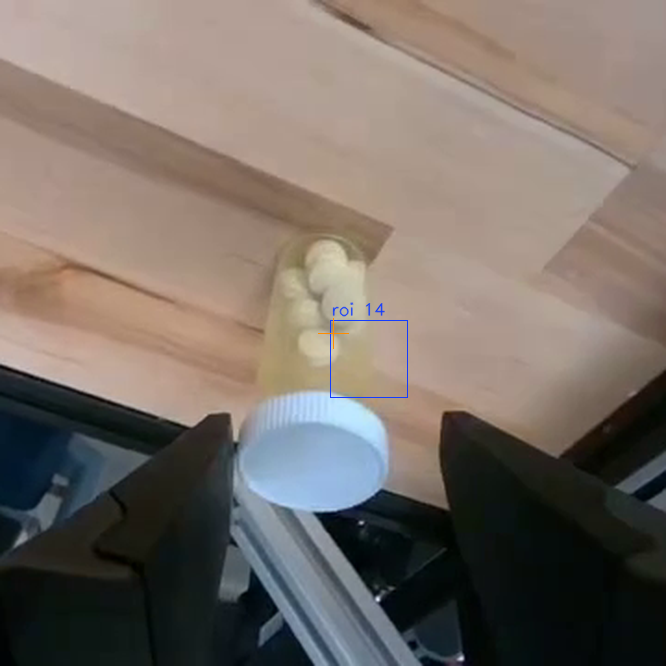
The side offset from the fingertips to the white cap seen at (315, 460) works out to 6 millimetres to the left.
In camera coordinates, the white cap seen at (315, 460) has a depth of 102 millimetres.
